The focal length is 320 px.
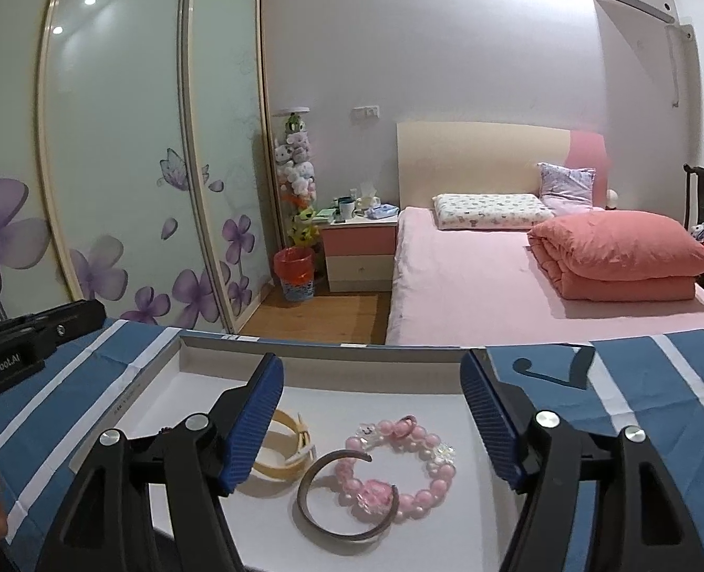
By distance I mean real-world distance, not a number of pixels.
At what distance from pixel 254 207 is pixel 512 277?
1.558 meters

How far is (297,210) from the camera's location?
2.094m

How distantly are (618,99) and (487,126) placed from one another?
114.3 centimetres

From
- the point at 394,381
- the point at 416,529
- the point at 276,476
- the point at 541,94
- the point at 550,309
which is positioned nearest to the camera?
the point at 416,529

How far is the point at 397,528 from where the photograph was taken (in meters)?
0.163

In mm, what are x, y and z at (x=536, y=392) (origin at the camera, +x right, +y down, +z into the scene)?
(167, 100, 251)

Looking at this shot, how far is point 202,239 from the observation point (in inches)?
58.04

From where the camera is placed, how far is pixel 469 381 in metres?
0.102

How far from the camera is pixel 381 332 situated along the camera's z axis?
1651 millimetres

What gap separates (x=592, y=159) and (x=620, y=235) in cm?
124.7

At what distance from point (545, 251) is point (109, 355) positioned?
4.660ft

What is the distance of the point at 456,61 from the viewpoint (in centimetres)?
162.7

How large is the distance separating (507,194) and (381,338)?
1168mm

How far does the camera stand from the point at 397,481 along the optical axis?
0.195 meters

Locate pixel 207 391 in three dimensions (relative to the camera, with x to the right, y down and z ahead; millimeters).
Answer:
(-147, 107, 294)

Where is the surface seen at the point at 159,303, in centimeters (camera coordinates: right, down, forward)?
(-80.6, 7.9, 118.5)

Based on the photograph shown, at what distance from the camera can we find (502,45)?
150.7 centimetres

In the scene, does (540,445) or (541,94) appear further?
(541,94)

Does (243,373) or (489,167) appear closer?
(243,373)

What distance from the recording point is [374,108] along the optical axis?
73.53 inches

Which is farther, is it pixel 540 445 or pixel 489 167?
pixel 489 167

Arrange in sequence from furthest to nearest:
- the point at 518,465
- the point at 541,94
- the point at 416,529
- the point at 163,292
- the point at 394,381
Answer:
1. the point at 541,94
2. the point at 163,292
3. the point at 394,381
4. the point at 416,529
5. the point at 518,465

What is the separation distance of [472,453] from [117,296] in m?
1.204
